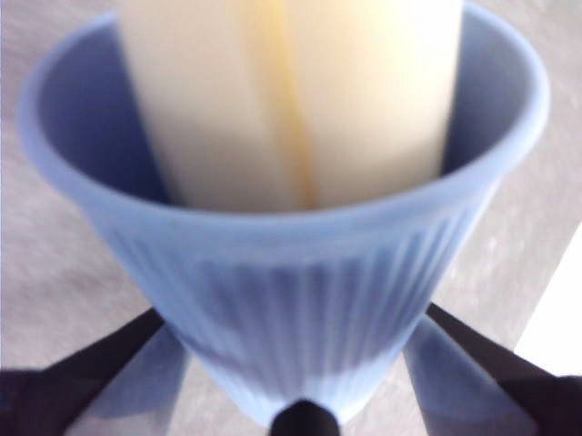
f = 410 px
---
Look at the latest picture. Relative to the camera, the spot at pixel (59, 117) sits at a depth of 3 inches.
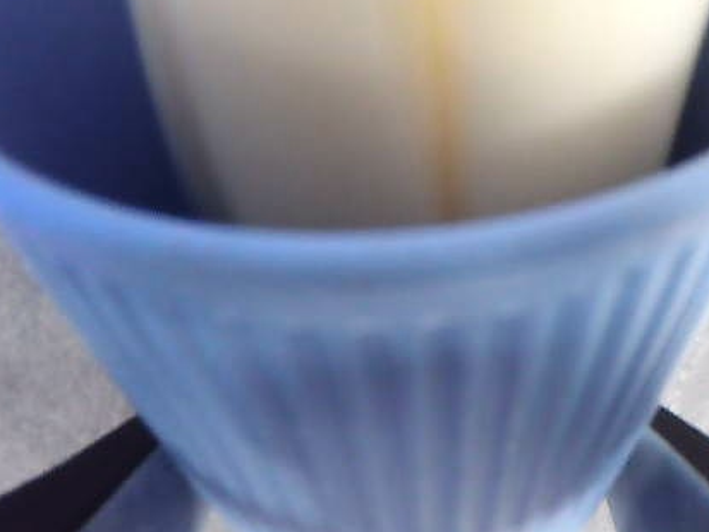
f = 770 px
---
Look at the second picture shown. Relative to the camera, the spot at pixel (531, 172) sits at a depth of 4 inches.
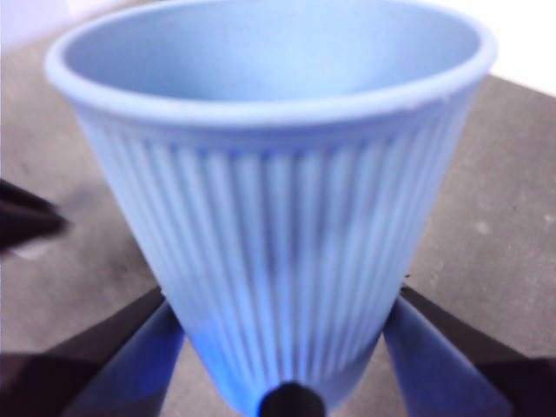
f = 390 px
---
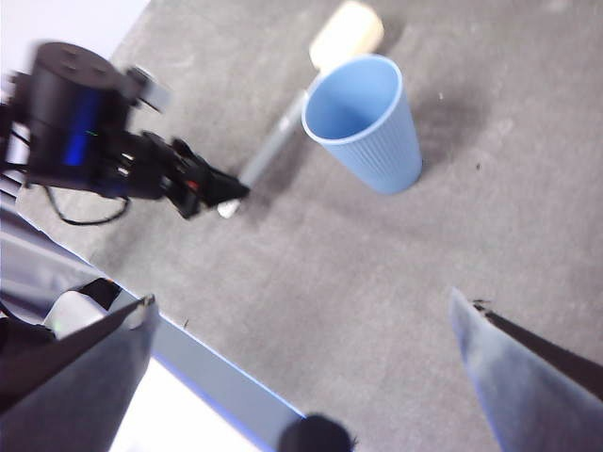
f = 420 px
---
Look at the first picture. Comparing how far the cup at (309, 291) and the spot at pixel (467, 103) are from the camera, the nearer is the cup at (309, 291).
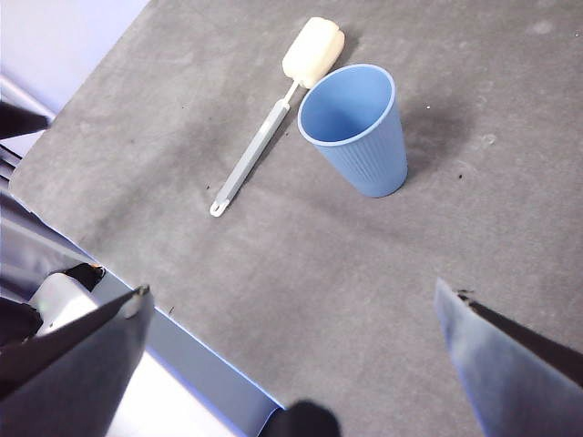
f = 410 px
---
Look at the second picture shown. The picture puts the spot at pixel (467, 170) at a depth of 4 inches.
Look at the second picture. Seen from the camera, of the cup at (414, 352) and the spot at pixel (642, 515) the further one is the spot at pixel (642, 515).
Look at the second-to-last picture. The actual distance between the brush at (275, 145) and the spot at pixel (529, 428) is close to 17 inches.
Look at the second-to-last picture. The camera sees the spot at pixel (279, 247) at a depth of 17 inches.
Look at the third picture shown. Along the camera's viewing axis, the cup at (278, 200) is 2 inches out.
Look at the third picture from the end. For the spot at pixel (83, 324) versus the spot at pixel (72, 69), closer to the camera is the spot at pixel (72, 69).
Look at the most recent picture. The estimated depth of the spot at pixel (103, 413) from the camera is 4 inches.
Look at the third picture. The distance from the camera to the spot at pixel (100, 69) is 3 inches.
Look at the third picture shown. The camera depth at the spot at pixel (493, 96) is 25 inches.
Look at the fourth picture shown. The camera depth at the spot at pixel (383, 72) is 13 inches.
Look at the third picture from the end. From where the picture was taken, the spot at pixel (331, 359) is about 3 inches away.
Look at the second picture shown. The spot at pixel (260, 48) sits 4 inches from the camera.
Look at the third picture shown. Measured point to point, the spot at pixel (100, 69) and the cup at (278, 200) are 2 inches apart.
